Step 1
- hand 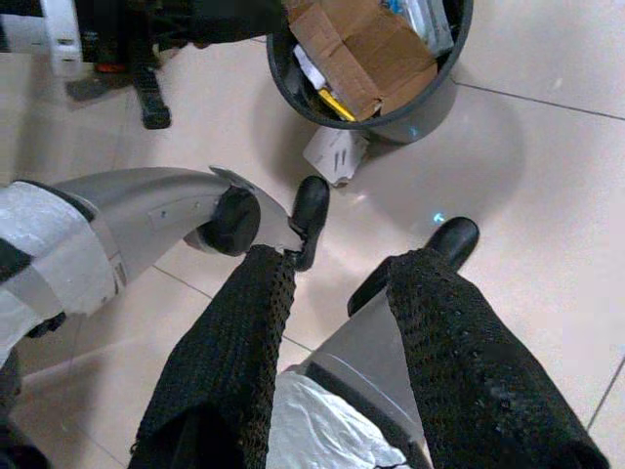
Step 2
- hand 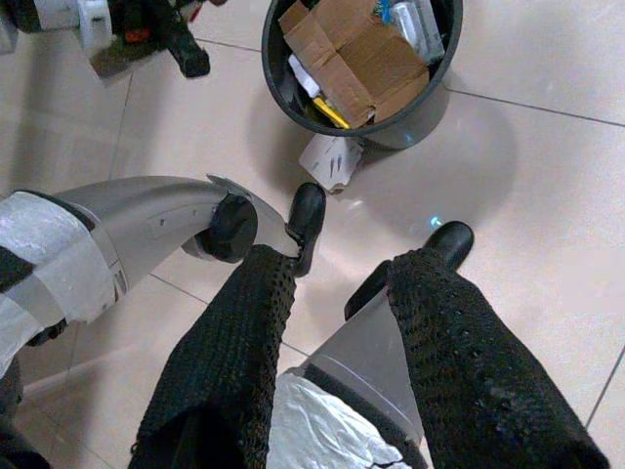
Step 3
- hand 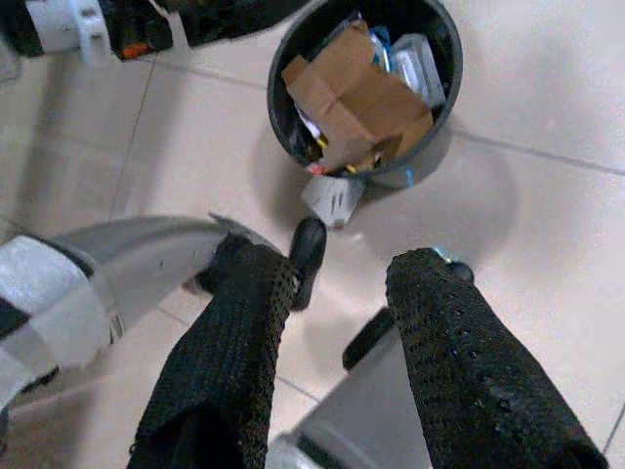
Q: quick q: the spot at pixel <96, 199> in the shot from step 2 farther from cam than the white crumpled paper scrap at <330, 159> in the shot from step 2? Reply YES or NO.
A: NO
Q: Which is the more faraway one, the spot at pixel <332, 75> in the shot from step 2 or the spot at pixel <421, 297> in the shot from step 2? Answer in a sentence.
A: I'd go with the spot at pixel <332, 75> in the shot from step 2.
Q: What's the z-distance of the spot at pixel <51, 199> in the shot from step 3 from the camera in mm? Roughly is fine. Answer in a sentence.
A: I'd say 1029 millimeters.
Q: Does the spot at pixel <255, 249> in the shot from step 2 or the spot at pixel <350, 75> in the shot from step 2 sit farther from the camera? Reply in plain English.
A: The spot at pixel <350, 75> in the shot from step 2, I'd say.
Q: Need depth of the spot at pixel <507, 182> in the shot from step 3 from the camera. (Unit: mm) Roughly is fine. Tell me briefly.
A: About 626 millimeters from the camera.
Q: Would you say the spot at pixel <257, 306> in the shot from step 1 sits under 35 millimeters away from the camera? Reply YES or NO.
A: NO
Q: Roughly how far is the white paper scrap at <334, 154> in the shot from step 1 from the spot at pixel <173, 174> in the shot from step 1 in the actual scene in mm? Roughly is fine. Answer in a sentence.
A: I'd say 362 millimeters.
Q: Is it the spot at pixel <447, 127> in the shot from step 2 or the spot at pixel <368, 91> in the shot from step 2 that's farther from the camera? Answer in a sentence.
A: The spot at pixel <447, 127> in the shot from step 2 is the more distant one.
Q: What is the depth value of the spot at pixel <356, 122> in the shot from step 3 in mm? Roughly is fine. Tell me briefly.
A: Somewhere near 540 millimeters.
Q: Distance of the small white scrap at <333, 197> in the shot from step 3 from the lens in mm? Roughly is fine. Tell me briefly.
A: About 695 millimeters from the camera.
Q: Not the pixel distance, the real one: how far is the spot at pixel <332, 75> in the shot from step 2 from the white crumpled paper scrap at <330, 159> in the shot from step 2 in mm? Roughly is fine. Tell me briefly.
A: Approximately 163 millimeters.
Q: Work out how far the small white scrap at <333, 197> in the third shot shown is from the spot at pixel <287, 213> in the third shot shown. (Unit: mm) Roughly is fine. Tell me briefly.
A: Approximately 105 millimeters.
